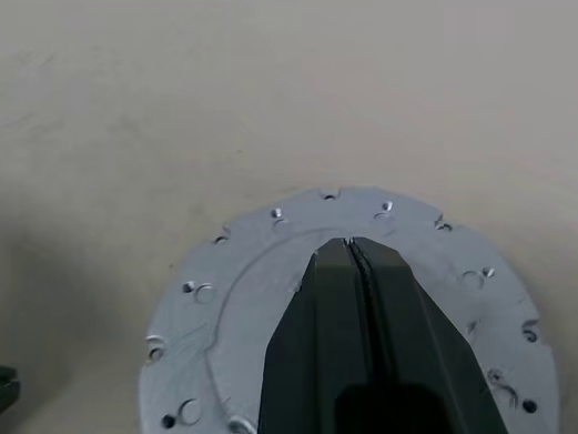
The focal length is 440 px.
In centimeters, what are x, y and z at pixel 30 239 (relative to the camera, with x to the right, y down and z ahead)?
(-9.6, 0.8, 16.4)

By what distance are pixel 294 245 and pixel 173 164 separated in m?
0.084

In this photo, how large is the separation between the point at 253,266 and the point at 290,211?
2.0cm

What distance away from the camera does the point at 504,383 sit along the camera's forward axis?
9.2 cm

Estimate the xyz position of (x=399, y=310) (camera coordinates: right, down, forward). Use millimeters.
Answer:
(17, 14, 66)

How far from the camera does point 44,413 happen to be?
0.410ft

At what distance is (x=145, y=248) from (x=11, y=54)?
15.6cm

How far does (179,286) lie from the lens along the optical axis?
0.110 meters

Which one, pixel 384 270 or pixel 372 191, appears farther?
pixel 372 191

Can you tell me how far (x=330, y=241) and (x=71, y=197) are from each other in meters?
0.118

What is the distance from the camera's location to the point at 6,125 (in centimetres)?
20.0

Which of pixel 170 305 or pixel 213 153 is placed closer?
pixel 170 305

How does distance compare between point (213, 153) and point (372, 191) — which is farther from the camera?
point (213, 153)

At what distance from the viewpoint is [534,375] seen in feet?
0.307

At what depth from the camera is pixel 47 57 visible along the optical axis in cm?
22.8

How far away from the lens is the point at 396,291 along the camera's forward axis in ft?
0.228

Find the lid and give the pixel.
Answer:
(224, 303)

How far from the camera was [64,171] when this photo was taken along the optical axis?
182mm
